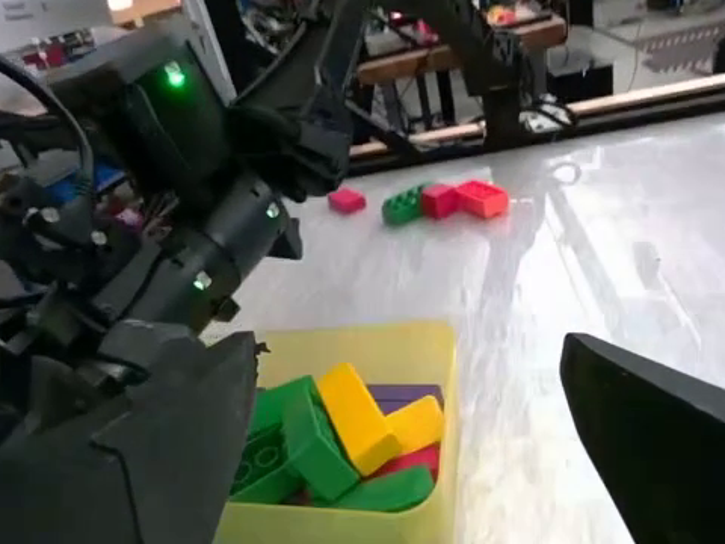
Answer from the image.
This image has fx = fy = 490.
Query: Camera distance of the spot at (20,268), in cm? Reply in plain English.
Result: The camera is separated from the spot at (20,268) by 19.1 centimetres.
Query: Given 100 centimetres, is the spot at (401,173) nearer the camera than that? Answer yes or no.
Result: Yes
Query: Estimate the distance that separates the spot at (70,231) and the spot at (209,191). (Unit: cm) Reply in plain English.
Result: A string stretched from the spot at (70,231) to the spot at (209,191) would measure 7.0 centimetres.
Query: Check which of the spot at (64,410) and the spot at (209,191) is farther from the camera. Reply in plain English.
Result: When the spot at (64,410) and the spot at (209,191) are compared by camera distance, the farther is the spot at (209,191).
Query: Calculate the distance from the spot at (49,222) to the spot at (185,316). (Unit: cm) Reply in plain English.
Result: The estimated distance from the spot at (185,316) to the spot at (49,222) is 6.8 centimetres.
